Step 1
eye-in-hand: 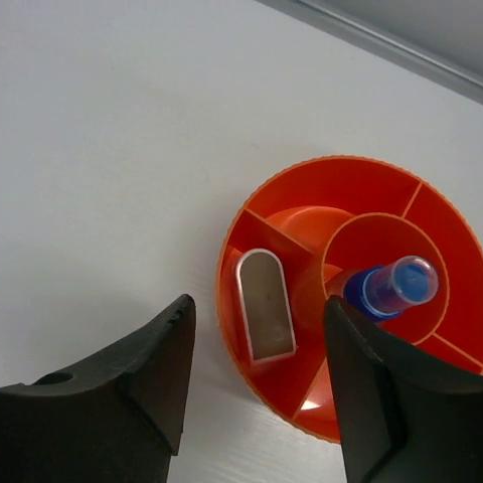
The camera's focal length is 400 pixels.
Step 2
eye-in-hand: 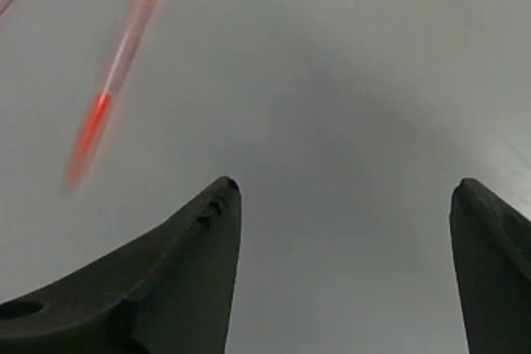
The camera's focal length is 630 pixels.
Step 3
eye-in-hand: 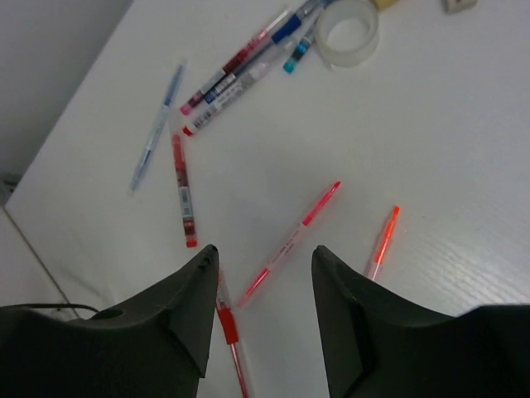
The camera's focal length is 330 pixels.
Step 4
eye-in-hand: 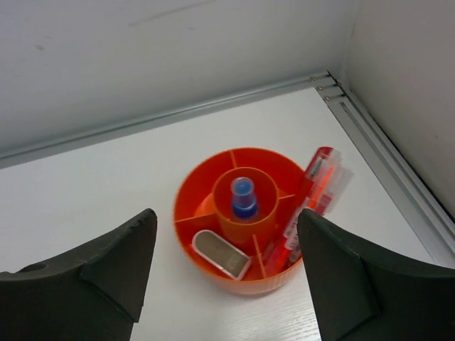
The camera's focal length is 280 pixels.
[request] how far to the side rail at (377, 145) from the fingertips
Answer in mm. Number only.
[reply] 381
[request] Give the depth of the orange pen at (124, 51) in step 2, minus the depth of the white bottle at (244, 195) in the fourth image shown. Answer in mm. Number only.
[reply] 78
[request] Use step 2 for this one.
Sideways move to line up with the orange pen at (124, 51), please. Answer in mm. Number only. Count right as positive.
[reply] -106
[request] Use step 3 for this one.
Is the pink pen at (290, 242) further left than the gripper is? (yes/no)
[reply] No.
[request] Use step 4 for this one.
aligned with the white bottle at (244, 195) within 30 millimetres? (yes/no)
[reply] No.
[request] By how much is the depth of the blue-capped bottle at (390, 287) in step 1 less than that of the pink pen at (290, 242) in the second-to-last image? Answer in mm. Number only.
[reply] 138
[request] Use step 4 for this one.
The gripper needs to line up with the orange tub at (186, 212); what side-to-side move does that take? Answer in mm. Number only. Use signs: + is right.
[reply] -47
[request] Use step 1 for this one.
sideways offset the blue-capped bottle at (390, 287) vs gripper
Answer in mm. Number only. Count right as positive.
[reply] 46
